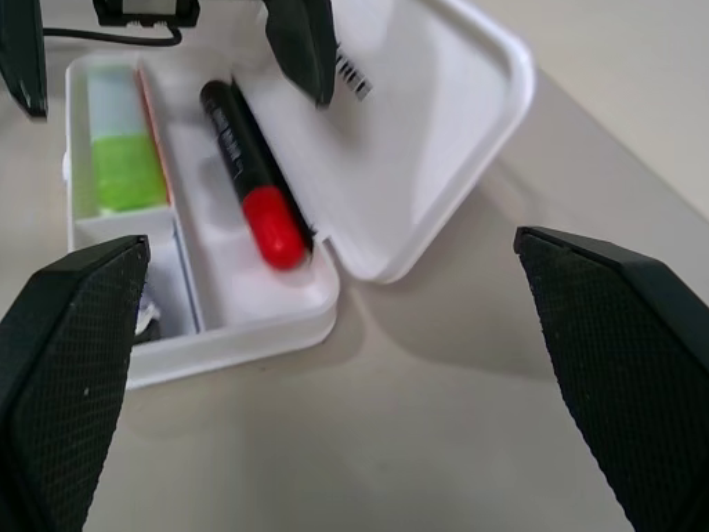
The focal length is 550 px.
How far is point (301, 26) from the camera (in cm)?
18.7
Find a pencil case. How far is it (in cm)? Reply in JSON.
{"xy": [227, 264], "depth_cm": 21.7}
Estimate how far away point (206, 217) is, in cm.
23.7
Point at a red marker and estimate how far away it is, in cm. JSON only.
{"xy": [250, 167], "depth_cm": 23.6}
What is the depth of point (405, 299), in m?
0.214
